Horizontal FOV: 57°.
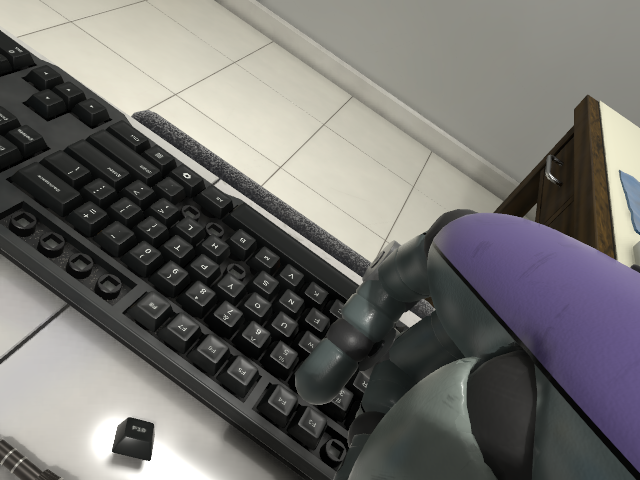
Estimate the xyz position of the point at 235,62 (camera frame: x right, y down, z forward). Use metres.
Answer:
(-0.313, -0.658, 2.182)

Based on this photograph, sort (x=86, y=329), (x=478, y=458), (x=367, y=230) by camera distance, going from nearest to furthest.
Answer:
(x=478, y=458) → (x=86, y=329) → (x=367, y=230)

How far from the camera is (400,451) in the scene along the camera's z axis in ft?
0.273

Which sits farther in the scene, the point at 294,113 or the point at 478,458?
the point at 294,113

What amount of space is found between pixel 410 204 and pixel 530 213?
660mm

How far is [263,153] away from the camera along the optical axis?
186.1cm

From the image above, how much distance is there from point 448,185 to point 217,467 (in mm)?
2126

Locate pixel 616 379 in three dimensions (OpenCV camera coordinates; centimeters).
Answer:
(3.3, 1.6, 6.6)

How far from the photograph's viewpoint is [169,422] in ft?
0.959

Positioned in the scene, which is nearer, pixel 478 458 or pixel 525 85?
pixel 478 458

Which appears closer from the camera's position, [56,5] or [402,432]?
[402,432]

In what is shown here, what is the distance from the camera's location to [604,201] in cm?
86.4

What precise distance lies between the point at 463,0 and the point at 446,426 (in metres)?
2.300

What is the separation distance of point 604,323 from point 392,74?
2.400m

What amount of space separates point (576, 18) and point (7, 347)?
2.203 m

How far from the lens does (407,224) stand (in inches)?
77.81

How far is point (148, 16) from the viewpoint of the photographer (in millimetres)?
2108

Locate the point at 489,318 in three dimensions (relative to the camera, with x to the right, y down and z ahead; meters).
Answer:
(0.027, 0.012, 0.092)

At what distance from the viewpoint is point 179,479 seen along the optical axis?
276 millimetres

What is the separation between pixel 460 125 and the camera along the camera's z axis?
2.370 m

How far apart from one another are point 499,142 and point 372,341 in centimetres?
232.5

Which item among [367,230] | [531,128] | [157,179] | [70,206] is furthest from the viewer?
[531,128]

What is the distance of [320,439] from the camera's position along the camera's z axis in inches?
11.97
